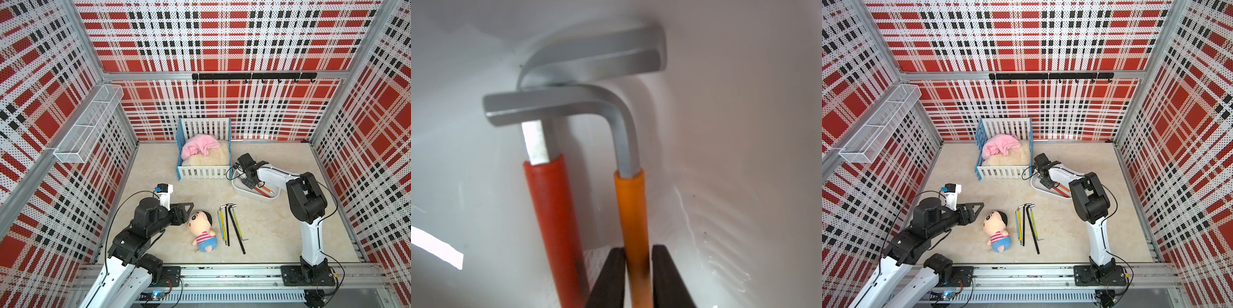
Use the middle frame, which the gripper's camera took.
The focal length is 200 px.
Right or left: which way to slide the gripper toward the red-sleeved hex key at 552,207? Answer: left
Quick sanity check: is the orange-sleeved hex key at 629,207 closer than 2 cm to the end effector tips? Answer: No.
